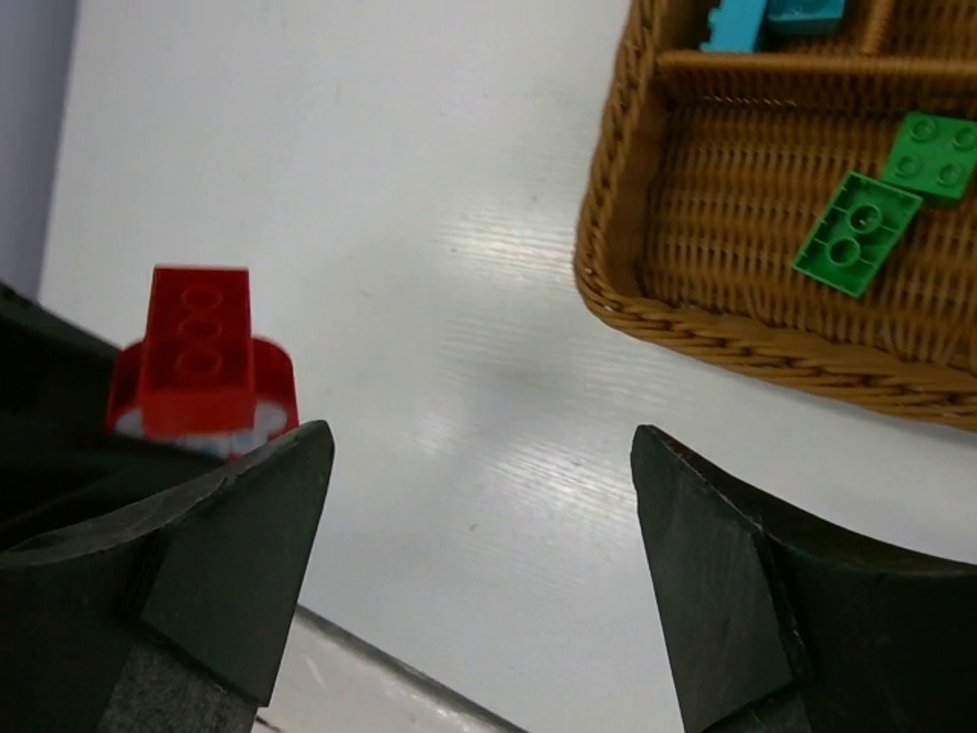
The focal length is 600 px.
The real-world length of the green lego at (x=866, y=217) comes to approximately 5cm.
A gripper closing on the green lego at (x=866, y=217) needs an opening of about 3cm.
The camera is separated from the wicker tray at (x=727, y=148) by 31cm.
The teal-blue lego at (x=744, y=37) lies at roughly 28cm from the camera.
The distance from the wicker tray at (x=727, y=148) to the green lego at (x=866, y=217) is 8cm.
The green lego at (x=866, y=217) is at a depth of 27cm.
